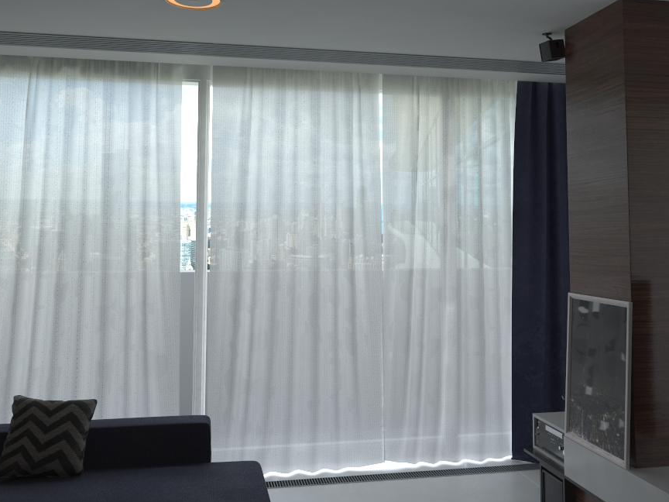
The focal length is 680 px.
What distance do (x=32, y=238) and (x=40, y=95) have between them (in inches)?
34.4

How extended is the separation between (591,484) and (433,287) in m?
1.67

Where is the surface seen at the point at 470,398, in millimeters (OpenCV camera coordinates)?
(906, 976, 4669)

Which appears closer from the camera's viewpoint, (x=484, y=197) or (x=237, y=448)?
(x=237, y=448)

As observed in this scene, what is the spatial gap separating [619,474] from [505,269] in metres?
1.87

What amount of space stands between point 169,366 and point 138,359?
0.19 m

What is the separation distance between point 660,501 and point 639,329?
676mm

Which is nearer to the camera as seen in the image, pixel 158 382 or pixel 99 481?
pixel 99 481

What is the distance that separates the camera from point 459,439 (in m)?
4.62

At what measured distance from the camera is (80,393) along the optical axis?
4.21m

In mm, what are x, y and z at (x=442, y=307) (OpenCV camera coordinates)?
(711, 370, 4555)

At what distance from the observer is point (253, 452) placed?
14.4 ft

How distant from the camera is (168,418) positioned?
148 inches

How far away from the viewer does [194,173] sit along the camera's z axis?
442 cm

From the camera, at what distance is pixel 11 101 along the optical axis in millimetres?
4086

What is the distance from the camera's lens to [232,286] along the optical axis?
4.32 metres

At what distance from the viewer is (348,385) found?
4492 mm

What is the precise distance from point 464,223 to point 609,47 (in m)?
1.80

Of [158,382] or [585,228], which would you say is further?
[158,382]

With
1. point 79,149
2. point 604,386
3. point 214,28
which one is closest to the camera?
point 604,386

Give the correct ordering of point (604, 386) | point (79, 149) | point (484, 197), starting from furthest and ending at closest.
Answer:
point (484, 197) → point (79, 149) → point (604, 386)

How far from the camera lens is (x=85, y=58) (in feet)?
13.3

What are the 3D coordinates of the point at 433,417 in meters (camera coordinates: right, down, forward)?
(0.65, 1.08, 4.59)
